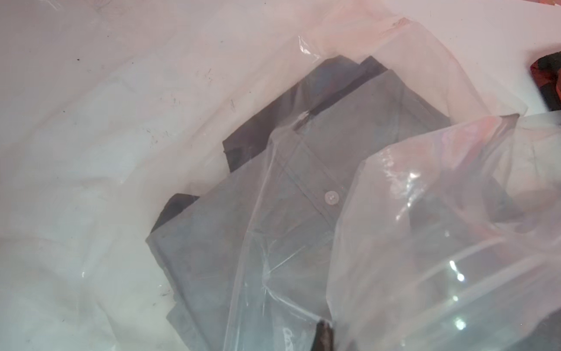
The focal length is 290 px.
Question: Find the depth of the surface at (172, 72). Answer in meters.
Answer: It's roughly 0.34 meters from the lens.

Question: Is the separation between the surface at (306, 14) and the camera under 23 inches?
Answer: Yes

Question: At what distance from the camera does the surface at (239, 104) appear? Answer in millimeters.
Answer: Approximately 328 millimeters.

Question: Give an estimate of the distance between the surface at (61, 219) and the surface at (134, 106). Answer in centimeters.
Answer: It's about 12 centimeters.

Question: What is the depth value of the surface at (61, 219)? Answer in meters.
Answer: The camera is 0.30 meters from the surface at (61, 219).

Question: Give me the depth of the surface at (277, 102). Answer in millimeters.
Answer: Estimated at 322 millimeters.

